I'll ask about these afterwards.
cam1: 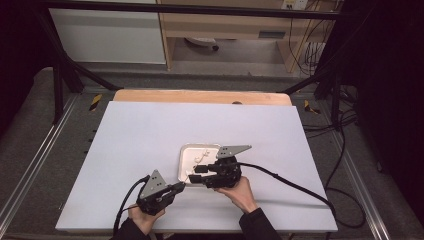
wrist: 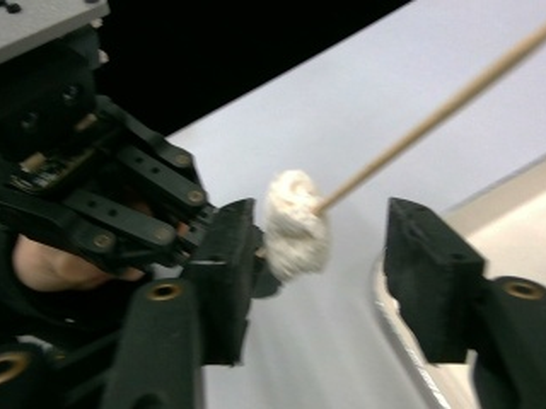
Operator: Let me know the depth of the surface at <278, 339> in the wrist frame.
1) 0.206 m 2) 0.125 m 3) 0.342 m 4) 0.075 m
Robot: 1) 0.206 m
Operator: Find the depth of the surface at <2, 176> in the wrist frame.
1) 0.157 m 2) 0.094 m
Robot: 1) 0.157 m
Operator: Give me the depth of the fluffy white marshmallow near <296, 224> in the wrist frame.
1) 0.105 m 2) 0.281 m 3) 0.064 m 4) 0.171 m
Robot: 1) 0.105 m
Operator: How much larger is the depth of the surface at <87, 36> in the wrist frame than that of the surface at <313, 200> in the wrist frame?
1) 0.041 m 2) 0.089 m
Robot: 1) 0.041 m
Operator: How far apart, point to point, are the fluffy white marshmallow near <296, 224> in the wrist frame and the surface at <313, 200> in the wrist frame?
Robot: 0.009 m.
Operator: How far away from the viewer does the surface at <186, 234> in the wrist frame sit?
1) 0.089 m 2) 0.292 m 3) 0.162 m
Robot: 3) 0.162 m
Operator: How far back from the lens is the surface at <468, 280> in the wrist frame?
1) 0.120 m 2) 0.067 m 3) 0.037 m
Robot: 2) 0.067 m
